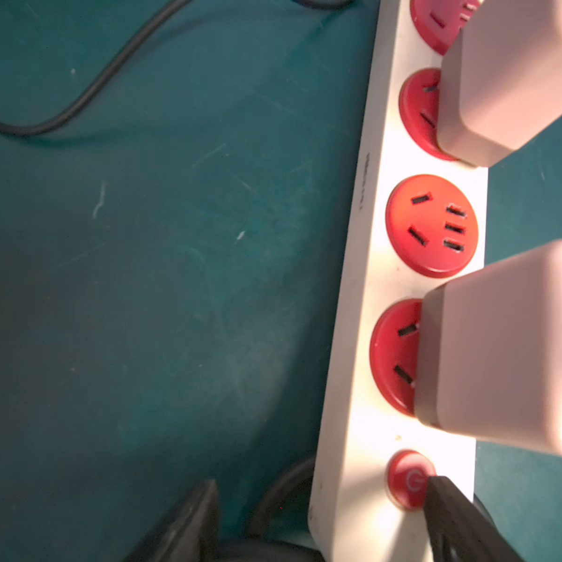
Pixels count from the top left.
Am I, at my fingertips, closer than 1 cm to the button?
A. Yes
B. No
B.
